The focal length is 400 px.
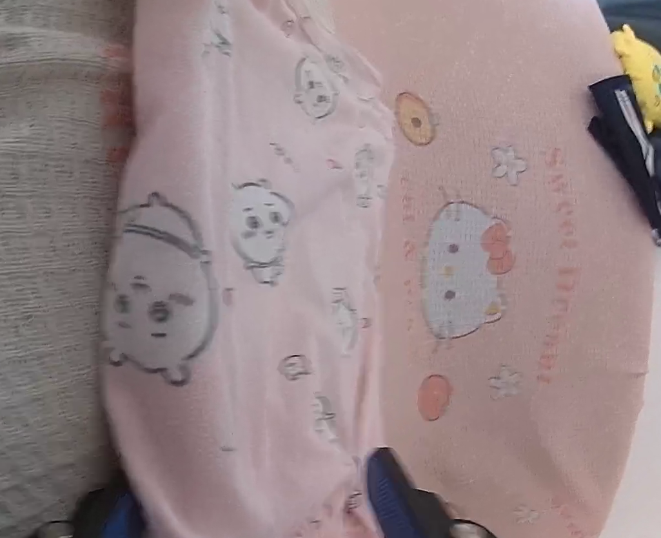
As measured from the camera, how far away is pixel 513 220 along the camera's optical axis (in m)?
0.481

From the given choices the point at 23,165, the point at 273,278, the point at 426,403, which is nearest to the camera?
the point at 23,165

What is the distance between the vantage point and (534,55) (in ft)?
1.474

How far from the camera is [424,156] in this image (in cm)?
43.0

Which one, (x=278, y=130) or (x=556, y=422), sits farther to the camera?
(x=556, y=422)

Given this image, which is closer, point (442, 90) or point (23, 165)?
point (23, 165)

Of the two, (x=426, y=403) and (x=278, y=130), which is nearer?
(x=278, y=130)

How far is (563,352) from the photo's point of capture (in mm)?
500

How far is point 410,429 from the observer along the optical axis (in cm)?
39.3

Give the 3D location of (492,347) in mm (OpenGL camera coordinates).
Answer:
(223, -96, -509)

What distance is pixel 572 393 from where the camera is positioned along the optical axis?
0.500 meters

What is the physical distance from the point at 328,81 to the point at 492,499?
59.1 centimetres

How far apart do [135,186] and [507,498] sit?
0.646 metres

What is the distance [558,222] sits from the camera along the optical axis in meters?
0.479

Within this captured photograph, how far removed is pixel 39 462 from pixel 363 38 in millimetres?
400

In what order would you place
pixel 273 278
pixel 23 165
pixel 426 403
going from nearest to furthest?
pixel 23 165
pixel 273 278
pixel 426 403

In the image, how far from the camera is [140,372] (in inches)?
3.57

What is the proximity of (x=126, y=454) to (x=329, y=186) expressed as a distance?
157 millimetres

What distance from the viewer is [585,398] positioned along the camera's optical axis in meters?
0.496

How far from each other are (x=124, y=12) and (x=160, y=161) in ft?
0.234

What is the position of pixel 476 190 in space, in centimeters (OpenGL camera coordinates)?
(18.0, 10.0, -46.7)

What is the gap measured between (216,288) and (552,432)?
0.601 meters

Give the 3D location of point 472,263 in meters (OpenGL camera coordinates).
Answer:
(0.178, 0.012, -0.484)
